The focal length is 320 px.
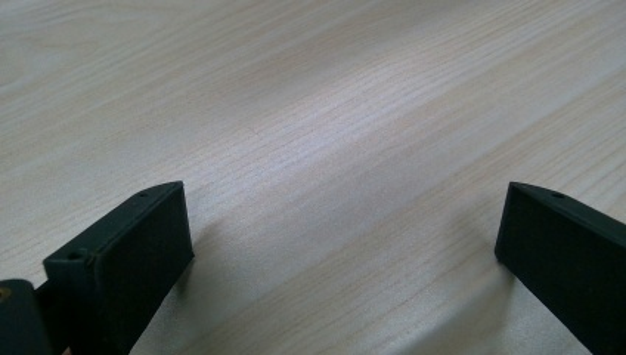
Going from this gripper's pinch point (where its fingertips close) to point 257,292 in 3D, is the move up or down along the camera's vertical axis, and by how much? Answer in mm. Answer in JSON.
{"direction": "down", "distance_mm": 27}

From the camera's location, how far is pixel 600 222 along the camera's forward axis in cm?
6.4

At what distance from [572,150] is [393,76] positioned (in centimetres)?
7.1

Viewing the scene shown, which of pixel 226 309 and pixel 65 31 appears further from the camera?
pixel 65 31

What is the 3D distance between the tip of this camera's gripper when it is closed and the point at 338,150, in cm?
1.8

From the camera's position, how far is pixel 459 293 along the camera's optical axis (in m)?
0.096

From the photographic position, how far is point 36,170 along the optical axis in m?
0.114

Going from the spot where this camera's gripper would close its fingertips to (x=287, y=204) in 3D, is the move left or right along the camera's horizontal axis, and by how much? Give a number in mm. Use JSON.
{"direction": "left", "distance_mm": 18}

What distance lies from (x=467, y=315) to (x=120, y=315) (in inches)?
3.53

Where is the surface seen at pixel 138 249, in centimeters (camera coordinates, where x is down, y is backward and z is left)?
(1.5, -6.5, 3.6)

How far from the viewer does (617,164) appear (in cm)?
11.3

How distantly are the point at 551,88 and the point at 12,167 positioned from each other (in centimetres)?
20.7

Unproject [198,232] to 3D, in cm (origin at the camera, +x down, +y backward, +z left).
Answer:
(1.8, -10.4, 3.7)

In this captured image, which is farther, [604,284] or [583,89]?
[583,89]

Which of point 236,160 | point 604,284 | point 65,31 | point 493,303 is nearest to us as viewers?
point 604,284

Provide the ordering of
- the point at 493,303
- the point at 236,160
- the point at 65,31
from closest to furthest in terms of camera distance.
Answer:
the point at 493,303 < the point at 236,160 < the point at 65,31

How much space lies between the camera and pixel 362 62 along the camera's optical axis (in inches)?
5.31

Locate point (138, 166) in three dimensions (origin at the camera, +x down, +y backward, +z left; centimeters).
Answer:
(-0.4, -11.4, 6.3)

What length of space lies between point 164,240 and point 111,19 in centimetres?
12.7

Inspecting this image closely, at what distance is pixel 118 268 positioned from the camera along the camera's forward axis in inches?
2.35

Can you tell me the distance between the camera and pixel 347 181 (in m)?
0.112

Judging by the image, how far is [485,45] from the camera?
139 millimetres

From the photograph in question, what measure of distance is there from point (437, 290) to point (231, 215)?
6.9cm

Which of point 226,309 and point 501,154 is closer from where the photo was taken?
point 226,309

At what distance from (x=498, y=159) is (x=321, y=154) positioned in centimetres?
6.4

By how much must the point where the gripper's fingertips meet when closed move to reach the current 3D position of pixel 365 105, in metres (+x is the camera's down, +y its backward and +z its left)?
(-0.036, -0.012, -0.011)

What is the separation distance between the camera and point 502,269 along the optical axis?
9.9cm
